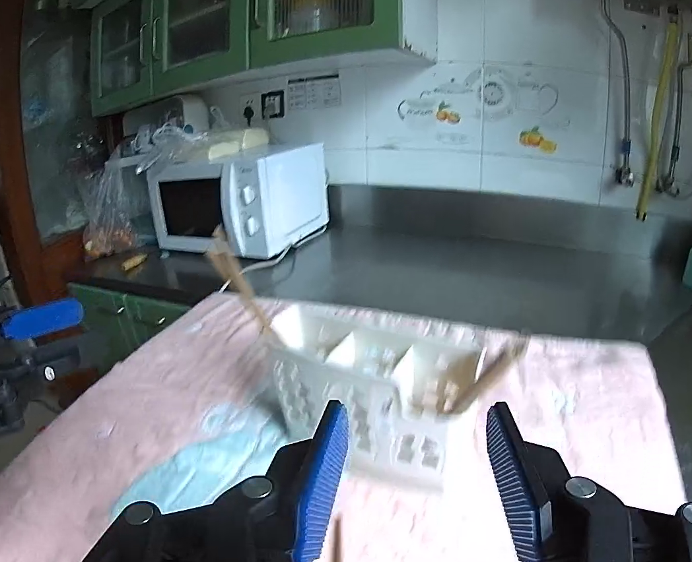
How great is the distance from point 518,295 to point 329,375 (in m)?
0.526

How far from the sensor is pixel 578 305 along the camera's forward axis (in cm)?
67.0

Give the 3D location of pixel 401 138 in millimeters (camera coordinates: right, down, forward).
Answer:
(145, -401, 1083)

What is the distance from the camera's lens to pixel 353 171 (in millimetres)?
1181

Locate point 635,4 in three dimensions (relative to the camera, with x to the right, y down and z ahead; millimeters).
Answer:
(676, -731, 647)

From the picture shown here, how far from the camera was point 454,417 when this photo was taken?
0.957 feet

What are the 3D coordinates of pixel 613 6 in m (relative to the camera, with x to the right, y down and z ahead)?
(0.624, -0.720, 0.682)

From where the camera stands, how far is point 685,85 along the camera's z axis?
2.177ft

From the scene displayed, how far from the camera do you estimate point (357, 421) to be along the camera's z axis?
33.5 centimetres

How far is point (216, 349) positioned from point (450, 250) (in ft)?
1.994

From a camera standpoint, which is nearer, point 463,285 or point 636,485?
point 636,485

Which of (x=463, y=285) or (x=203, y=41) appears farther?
(x=203, y=41)

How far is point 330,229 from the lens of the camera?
1185 mm

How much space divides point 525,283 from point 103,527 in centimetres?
81.6

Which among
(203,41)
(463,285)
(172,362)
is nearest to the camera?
(172,362)

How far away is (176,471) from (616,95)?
3.824 ft

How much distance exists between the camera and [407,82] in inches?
39.75

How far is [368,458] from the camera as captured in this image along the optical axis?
350mm

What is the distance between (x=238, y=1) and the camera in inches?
30.65

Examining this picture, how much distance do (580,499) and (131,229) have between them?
4.519 ft

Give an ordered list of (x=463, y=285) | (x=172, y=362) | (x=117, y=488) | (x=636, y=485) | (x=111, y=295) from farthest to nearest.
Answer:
(x=111, y=295) → (x=463, y=285) → (x=172, y=362) → (x=117, y=488) → (x=636, y=485)

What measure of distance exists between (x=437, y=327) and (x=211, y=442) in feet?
1.231

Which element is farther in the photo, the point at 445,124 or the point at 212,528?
the point at 445,124
